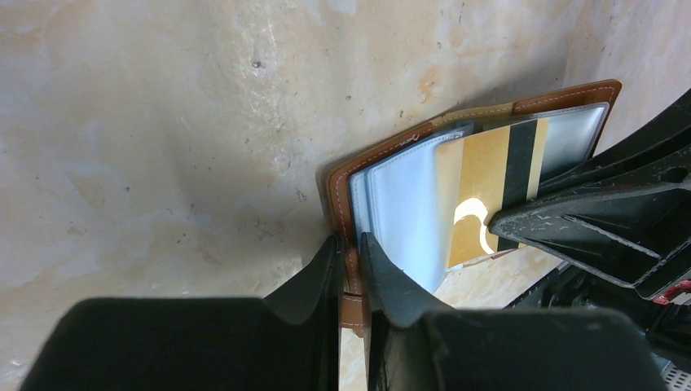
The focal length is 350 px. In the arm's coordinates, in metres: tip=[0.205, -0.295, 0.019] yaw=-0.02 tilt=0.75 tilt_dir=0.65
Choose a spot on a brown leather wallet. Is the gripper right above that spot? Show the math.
Brown leather wallet: pixel (600, 91)
Spot straight below the gripper: (341, 234)
Offset right in the image ≈ 0.119 m
Offset up in the image ≈ 0.056 m
Image right, in the arm's axes = (cos(yaw), sin(yaw)) = (cos(-0.02), sin(-0.02)) = (1.000, -0.020)
Image up, in the arm's axes = (-sin(yaw), cos(yaw)) = (0.020, 1.000)
Move = offset right · image right + offset up · image up = 0.119 · (1.000, -0.020) + 0.056 · (0.020, 1.000) = (0.120, 0.054) m
New position = tip + move = (0.205, -0.295) + (0.120, 0.054) = (0.325, -0.241) m
Length of the move = √(0.120² + 0.054²) = 0.132 m
Lined up (within 0.02 m)? 0.132 ≥ 0.02, so no
